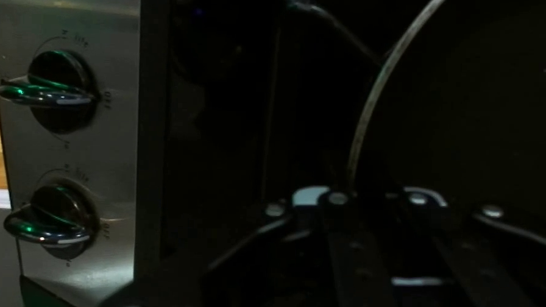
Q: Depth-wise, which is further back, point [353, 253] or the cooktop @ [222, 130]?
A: cooktop @ [222, 130]
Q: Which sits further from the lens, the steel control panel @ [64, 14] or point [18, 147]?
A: point [18, 147]
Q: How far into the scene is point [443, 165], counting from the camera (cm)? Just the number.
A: 19.6
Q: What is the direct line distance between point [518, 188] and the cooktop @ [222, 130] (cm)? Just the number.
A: 14.4
